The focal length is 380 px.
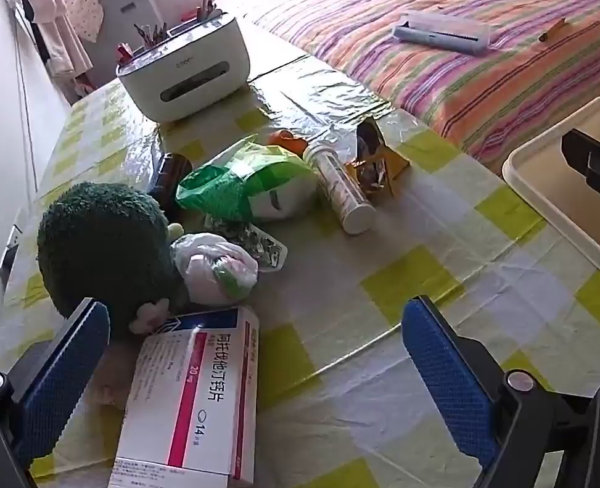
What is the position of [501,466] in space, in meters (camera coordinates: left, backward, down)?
(-0.034, -0.048, 0.037)

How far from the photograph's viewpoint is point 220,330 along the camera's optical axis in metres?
0.248

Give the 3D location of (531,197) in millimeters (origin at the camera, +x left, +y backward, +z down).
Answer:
(-190, -268, -32)

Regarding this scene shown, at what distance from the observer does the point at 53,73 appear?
1.313 meters

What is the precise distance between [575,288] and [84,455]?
1.244 ft

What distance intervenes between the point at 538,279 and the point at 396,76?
1.161ft

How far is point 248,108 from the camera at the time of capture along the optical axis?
523 millimetres

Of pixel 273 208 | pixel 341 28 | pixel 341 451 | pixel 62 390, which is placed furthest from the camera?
pixel 341 28

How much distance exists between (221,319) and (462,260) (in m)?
0.178

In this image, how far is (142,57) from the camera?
20.04 inches

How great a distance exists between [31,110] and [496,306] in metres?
1.440

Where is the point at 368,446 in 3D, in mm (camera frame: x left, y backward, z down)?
(-43, -199, 119)

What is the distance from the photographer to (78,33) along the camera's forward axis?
1.547 meters

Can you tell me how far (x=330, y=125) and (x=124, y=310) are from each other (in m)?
0.310

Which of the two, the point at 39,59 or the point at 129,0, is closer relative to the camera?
the point at 39,59

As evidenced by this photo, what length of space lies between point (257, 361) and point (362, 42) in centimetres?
52.9

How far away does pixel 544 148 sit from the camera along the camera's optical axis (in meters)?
0.303

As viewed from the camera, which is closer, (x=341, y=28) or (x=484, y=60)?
(x=484, y=60)

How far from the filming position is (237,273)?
0.243 meters

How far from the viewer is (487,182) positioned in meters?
0.302

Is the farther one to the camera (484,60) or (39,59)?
(39,59)

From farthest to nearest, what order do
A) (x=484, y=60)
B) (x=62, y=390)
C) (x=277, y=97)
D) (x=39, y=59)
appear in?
(x=39, y=59) → (x=277, y=97) → (x=484, y=60) → (x=62, y=390)

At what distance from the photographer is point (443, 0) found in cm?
59.3
